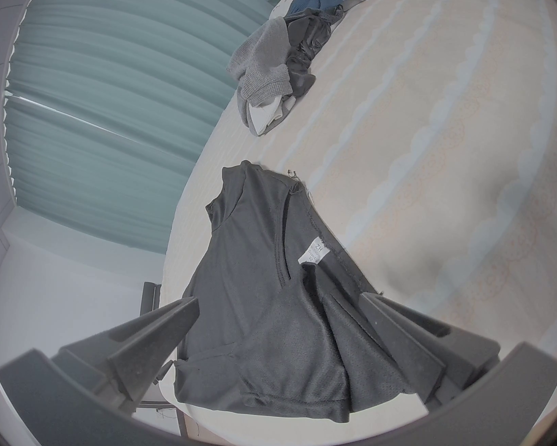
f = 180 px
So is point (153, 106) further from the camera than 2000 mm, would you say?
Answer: no
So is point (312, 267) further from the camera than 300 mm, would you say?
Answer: no
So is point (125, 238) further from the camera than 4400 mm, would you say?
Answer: no
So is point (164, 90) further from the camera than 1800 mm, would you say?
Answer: no
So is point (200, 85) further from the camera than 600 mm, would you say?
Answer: yes
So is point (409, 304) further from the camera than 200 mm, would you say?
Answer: no
